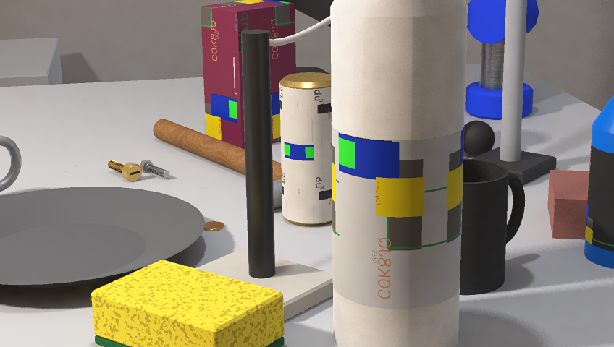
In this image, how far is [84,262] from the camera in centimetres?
89.6

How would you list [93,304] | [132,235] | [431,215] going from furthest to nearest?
[132,235], [93,304], [431,215]

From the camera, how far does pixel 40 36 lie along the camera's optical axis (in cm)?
375.6

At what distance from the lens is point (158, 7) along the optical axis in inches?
142.63

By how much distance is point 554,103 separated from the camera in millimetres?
1434

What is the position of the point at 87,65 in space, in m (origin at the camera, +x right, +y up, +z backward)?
(-0.764, 0.376, -3.746)

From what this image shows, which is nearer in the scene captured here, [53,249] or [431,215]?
[431,215]

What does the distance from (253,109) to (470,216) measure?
0.597 feet

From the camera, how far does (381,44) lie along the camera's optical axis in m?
0.659

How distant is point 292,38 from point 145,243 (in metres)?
0.241

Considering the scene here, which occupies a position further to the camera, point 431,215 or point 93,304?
point 93,304

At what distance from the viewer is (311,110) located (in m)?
0.947

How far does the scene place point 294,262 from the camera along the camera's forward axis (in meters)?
0.900

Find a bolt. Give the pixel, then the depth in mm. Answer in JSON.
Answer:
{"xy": [153, 169], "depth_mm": 1138}

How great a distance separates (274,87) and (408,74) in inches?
23.26

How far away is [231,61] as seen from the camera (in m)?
1.209

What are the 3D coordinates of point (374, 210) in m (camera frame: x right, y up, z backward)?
(0.043, -0.023, -0.692)

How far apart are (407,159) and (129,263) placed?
0.309m

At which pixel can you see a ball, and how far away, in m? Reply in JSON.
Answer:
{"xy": [478, 138], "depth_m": 1.174}
